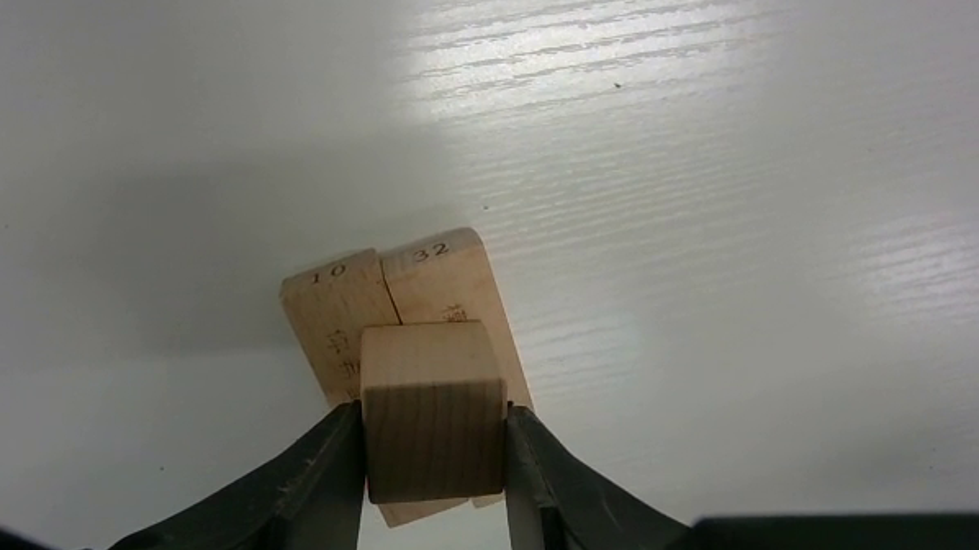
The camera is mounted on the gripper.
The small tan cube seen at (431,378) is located 0.019 m from the end effector's fingertips.
